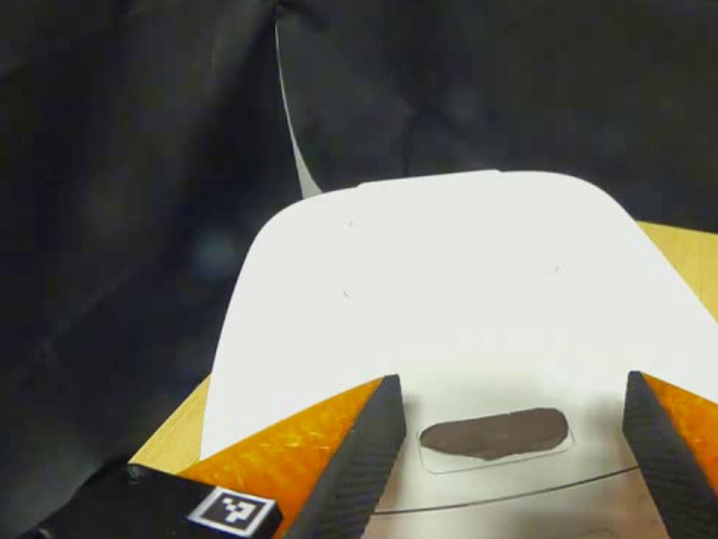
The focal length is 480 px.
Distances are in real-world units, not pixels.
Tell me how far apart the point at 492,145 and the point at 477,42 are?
17.5cm

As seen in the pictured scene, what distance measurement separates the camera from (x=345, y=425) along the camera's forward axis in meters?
0.133

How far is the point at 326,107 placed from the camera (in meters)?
0.770

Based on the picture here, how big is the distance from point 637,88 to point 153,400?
937mm

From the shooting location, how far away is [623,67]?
448 mm

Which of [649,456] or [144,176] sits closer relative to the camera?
[649,456]

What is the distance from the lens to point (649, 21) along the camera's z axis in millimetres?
390

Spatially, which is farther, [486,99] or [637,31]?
[486,99]

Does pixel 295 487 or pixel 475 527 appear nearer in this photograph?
pixel 295 487

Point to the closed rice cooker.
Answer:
(449,282)

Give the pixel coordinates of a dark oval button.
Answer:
(496, 431)

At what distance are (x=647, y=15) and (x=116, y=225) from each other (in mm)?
781

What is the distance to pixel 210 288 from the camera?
82.7cm

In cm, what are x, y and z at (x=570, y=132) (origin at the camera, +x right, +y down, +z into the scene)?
(27.5, -20.5, 55.3)

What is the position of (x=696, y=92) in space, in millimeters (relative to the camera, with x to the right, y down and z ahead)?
(385, -231, 410)

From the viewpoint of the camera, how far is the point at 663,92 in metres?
0.436

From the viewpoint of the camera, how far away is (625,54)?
0.436 m

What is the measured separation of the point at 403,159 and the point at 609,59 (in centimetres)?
39.8

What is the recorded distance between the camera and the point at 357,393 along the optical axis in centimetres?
15.4
